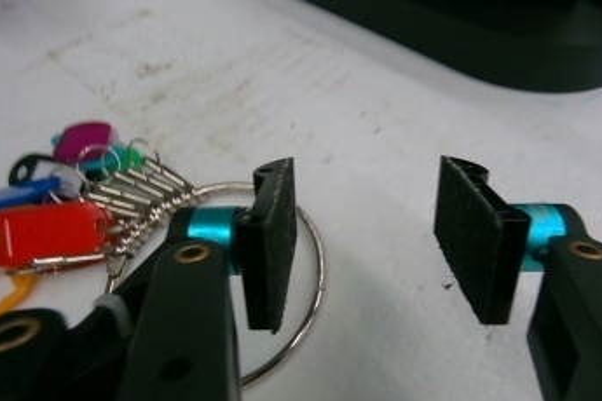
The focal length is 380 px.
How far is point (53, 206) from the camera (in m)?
0.15
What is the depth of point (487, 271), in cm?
8.5
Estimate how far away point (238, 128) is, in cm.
19.9
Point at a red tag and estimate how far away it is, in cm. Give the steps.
Pixel: (41, 232)
Opposite edges: (35, 207), (44, 257)
Span in the image = sqrt((44 - 35)^2 + (257 - 207)^2) = 51 px
Physical span ≈ 2.0 cm
Depth = focal length * physical span / span in the image = 380 * 2.0 / 51 = 14.9 cm
